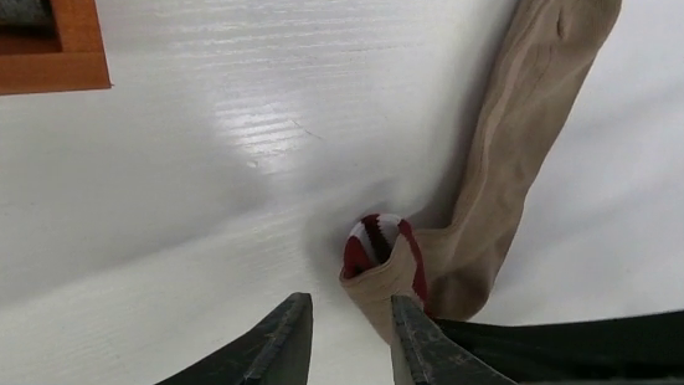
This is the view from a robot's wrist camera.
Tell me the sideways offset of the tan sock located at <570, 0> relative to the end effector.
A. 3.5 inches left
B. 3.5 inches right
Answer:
B.
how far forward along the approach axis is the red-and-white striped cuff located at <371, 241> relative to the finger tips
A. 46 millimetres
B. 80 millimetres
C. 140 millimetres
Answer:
A.
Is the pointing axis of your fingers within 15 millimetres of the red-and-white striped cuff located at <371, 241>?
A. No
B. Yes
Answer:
A.
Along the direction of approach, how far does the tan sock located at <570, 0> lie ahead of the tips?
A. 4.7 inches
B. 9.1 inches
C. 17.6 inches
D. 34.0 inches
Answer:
A.
